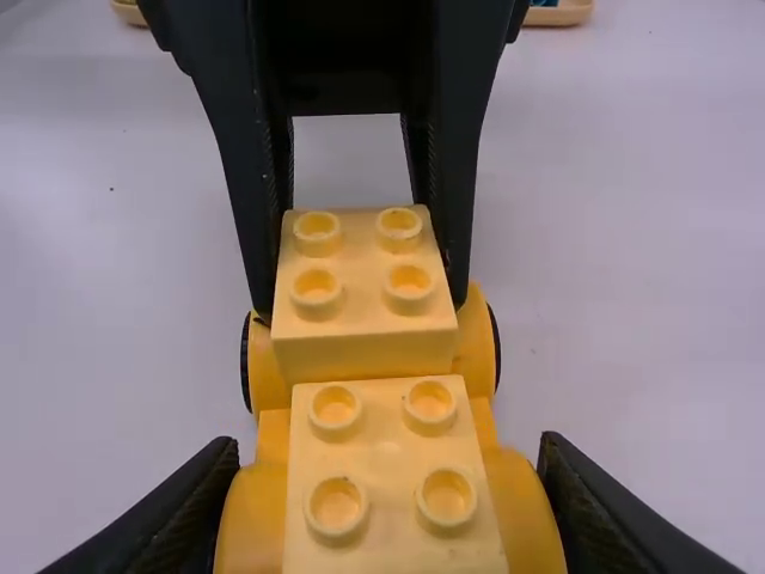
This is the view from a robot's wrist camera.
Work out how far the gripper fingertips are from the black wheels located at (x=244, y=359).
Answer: I estimate 4.0cm.
